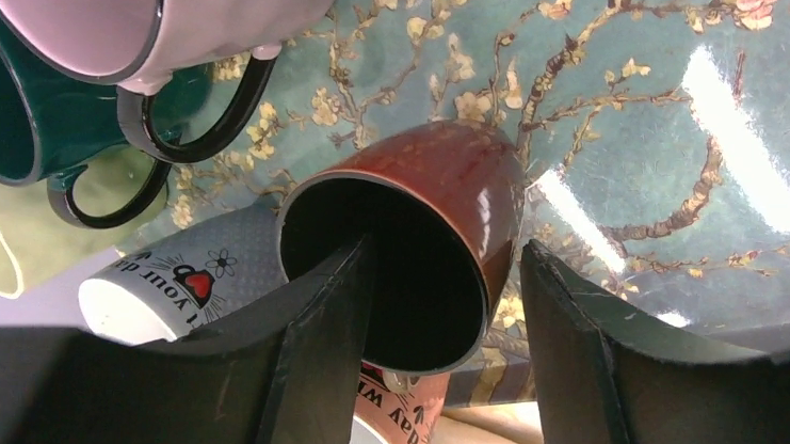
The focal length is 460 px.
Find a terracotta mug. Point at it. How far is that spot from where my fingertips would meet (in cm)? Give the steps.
Where the fingertips would meet: at (443, 251), depth ≈ 14.9 cm
Terracotta mug: at (424, 190), depth ≈ 11.1 cm
Forward = object depth - fingertip depth = 11.1 - 14.9 = -3.8 cm
Right of the fingertips ≈ -0.5 cm
Down from the fingertips ≈ -1.9 cm
Total distance = sqrt(forward^2 + right^2 + down^2) = sqrt((-3.8)^2 + (-0.5)^2 + (-1.9)^2) = 4.3 cm
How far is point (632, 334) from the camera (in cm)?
7.6
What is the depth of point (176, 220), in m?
0.309
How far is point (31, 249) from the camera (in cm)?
22.5
